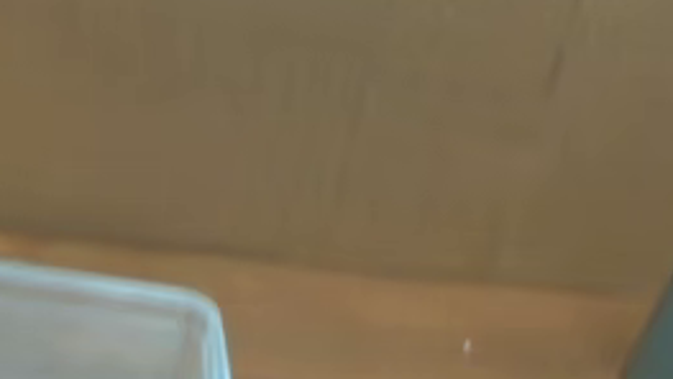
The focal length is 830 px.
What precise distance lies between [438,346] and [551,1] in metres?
0.267

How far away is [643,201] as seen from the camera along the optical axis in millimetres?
736

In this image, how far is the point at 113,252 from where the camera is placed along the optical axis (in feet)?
2.079

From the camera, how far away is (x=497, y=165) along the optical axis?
0.691m

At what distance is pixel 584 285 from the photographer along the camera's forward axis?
2.494 feet

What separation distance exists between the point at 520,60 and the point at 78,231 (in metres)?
0.367

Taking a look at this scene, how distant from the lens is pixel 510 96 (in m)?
0.667

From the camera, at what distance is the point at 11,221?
0.626 m

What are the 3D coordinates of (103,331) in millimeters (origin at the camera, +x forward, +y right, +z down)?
(391, -113, 69)

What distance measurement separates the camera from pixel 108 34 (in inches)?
22.89

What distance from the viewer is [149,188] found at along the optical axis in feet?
2.091

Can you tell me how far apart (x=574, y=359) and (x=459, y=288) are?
109 millimetres

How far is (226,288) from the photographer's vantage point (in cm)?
62.4

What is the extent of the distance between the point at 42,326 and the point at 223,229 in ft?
0.931

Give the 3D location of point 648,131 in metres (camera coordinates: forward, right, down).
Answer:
(0.708, 0.246, -0.046)

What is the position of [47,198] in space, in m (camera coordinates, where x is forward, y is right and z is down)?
(0.624, -0.226, 0.007)
